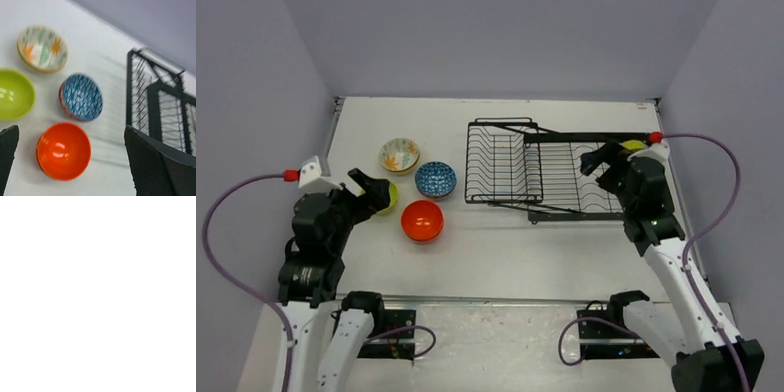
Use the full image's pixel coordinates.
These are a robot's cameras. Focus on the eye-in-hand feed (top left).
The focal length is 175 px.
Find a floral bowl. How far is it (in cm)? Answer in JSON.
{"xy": [43, 49], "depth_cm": 45.5}
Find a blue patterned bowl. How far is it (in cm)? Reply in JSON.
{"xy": [82, 96], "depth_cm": 46.2}
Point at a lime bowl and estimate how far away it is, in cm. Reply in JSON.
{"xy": [6, 93], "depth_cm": 37.4}
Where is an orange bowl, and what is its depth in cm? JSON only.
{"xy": [63, 151], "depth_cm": 38.1}
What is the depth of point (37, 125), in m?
0.41
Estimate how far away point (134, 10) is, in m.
0.61
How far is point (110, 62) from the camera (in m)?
0.59
